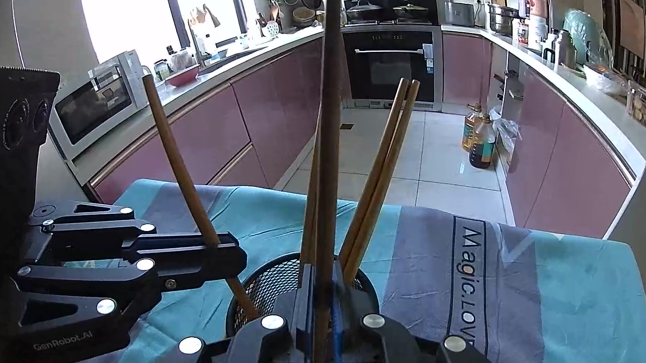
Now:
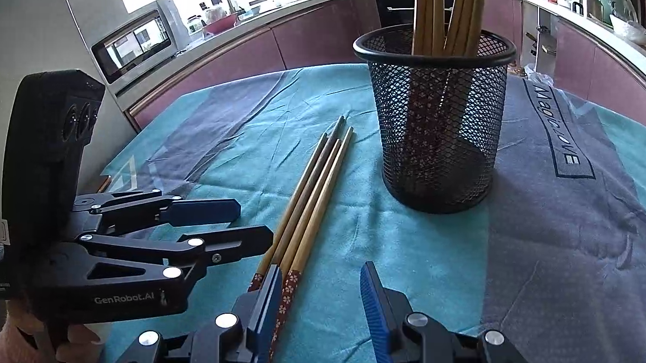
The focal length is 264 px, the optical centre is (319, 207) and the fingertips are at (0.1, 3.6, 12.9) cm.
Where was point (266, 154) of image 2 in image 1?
[196, 307]
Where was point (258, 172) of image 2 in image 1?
[189, 326]
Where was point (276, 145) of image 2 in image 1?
[203, 299]
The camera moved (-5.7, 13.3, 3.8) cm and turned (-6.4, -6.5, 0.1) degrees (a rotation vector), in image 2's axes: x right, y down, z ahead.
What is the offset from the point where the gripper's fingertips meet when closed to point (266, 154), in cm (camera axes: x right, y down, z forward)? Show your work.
Match in image 1: (196, 307)
Lens distortion: too large to triangulate
Depth by eye ≈ 24.2 cm
Right of the camera = (x - centre x) × depth / focal length = (266 - 319) × 24.2 / 264 = -4.9 cm
Down from the camera = (y - centre y) × depth / focal length = (154 - 207) × 24.2 / 264 = -4.9 cm
Offset = (right, down, depth) - fingertips = (-4.9, -4.9, 24.2) - (0.1, 3.6, 12.9) = (-5.0, -8.5, 11.3) cm
Between the fingers? no
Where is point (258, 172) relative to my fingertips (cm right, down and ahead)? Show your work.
Match in image 1: (189, 326)
Lens distortion: too large to triangulate
Depth by eye ≈ 22.7 cm
Right of the camera = (x - centre x) × depth / focal length = (258 - 319) × 22.7 / 264 = -5.2 cm
Down from the camera = (y - centre y) × depth / focal length = (172 - 207) × 22.7 / 264 = -3.0 cm
Offset = (right, down, depth) - fingertips = (-5.2, -3.0, 22.7) - (0.1, 3.6, 12.9) = (-5.3, -6.6, 9.8) cm
Between the fingers? no
